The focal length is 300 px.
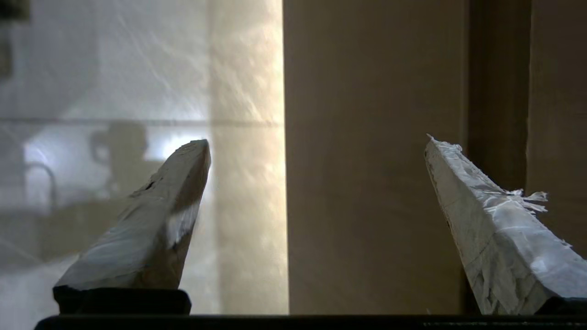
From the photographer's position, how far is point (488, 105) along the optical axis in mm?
157

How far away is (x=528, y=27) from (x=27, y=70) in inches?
23.59

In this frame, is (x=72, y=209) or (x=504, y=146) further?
(x=72, y=209)

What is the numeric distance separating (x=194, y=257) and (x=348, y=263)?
1.205 feet

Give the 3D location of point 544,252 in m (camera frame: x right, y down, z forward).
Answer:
(0.061, 0.021, 0.071)

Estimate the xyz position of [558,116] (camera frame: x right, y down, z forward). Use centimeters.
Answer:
(11.3, -2.1, 12.5)

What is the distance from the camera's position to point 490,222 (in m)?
0.082

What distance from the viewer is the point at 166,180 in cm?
9.7

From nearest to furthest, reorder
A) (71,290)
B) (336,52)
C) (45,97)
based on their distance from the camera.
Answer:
(71,290) → (336,52) → (45,97)

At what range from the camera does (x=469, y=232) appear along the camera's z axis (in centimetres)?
9.1

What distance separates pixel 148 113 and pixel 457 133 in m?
0.486

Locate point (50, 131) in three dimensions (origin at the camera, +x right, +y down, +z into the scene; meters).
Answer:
(-0.380, -0.053, 0.452)

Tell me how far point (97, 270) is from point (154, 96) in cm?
50.6

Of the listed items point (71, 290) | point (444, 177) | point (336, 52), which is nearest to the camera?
point (71, 290)

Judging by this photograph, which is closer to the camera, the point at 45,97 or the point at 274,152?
the point at 45,97

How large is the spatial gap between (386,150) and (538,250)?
0.529 ft

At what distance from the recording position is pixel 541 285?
6.5 cm

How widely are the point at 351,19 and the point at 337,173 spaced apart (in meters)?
0.142

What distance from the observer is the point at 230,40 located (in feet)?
1.825

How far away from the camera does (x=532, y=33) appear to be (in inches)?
5.22

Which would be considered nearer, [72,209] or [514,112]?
[514,112]

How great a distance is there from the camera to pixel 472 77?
16.4cm

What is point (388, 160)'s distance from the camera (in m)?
0.229
